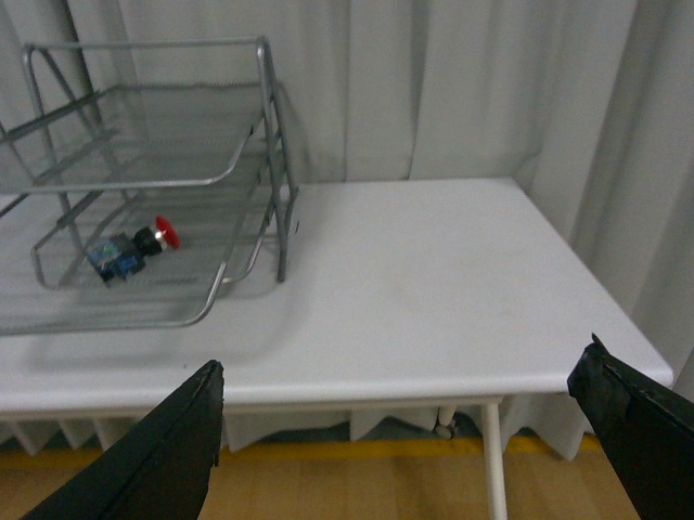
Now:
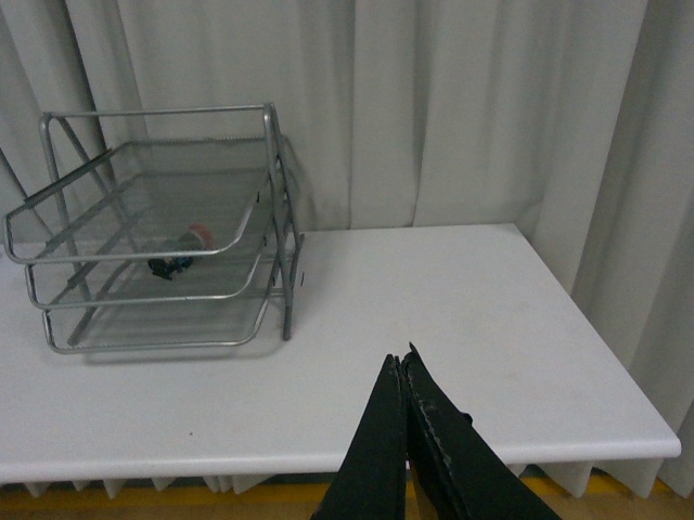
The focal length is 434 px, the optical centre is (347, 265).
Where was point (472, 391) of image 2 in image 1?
[467, 328]
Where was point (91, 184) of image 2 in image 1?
[77, 126]
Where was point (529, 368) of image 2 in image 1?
[525, 308]
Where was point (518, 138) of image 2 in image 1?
[517, 85]
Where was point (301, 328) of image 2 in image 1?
[296, 272]
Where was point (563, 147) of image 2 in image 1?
[563, 95]
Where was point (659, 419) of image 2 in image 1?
[654, 352]
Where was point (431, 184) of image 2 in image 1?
[427, 134]
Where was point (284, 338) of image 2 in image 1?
[279, 280]
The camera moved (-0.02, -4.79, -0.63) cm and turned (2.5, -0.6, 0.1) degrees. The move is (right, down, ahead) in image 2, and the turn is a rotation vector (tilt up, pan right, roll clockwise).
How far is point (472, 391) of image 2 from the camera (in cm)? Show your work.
Same point in image 1: (467, 328)
Lens distortion: small
Corrected for the turn = (467, 328) rotated by (-2.5, 0.6, -0.1) degrees = (473, 347)
Parallax in y = 347 − 391 = -44 px
Pixels from centre = 347 − 265 = 82 px
Depth = (focal length × move down − pixels from centre × move ahead) / parallax = (434 × (-4.79) − 82 × (-0.63)) / (-44) = (-2078.86 − (-51.66)) / (-44) = -2027.2 / (-44) = 46.1 cm
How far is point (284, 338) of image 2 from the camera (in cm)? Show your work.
Same point in image 1: (279, 280)
Lens distortion: small
Corrected for the turn = (279, 280) rotated by (-2.5, 0.6, -0.1) degrees = (284, 299)
Parallax in y = 299 − 338 = -39 px
Pixels from centre = 299 − 265 = 34 px
Depth = (focal length × move down − pixels from centre × move ahead) / parallax = (434 × (-4.79) − 34 × (-0.63)) / (-39) = (-2078.86 − (-21.42)) / (-39) = -2057.44 / (-39) = 52.8 cm
